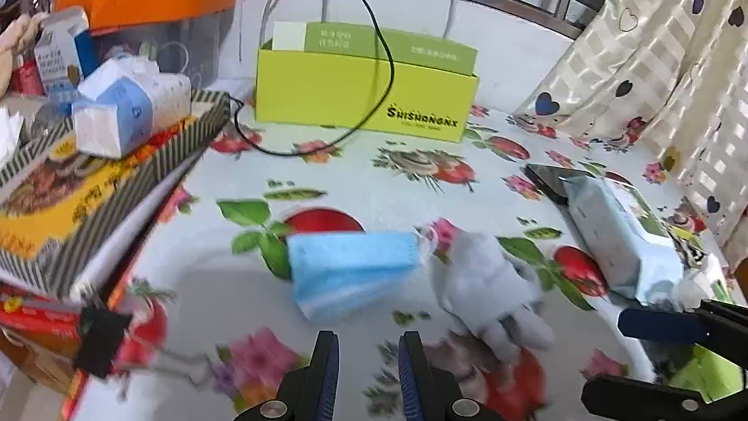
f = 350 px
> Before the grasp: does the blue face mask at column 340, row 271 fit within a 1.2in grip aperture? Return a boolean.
false
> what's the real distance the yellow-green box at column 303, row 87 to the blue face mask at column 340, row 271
26.8cm
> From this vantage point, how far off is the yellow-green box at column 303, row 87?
37.2cm
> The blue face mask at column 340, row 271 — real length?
7.6cm
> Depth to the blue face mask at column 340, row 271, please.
21.0cm
